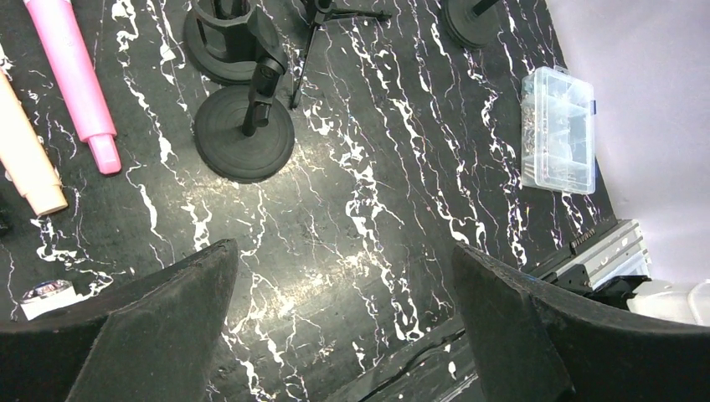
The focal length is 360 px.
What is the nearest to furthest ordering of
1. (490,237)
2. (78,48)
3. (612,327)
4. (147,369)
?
(612,327), (147,369), (78,48), (490,237)

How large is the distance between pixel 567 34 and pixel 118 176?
79.6 cm

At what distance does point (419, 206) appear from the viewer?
525mm

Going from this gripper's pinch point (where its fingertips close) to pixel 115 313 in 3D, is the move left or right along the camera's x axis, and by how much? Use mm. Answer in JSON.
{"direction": "left", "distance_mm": 46}

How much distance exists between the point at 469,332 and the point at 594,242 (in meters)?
0.699

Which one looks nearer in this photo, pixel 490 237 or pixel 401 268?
pixel 401 268

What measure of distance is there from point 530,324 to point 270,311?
38.1cm

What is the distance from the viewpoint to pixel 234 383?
15.91 inches

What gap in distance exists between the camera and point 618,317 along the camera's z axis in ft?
0.240

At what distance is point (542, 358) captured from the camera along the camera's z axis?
3.15 inches

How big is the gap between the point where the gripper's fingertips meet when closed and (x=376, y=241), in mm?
347

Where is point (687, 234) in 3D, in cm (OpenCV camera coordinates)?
(62.5, 5.6, 65.8)

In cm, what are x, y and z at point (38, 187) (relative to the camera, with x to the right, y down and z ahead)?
(-28.5, -1.6, 32.8)

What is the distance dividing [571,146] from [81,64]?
0.714 metres

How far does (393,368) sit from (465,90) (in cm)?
43.5

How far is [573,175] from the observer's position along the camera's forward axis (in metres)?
0.625

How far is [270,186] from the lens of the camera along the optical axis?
17.33 inches

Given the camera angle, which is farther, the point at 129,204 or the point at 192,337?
the point at 129,204

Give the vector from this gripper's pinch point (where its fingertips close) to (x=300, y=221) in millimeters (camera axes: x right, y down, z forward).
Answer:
(-58, 3, 302)

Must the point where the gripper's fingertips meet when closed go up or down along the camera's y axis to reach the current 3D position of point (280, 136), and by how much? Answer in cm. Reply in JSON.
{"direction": "up", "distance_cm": 9.8}

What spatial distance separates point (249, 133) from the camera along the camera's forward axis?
1.331 feet

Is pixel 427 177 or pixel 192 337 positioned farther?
pixel 427 177

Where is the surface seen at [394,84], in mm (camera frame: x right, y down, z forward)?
(67, -175, 526)

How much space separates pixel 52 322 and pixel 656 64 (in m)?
0.828

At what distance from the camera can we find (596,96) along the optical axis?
0.700 meters

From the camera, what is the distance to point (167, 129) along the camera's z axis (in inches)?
15.69

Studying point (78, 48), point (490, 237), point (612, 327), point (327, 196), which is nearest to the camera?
point (612, 327)
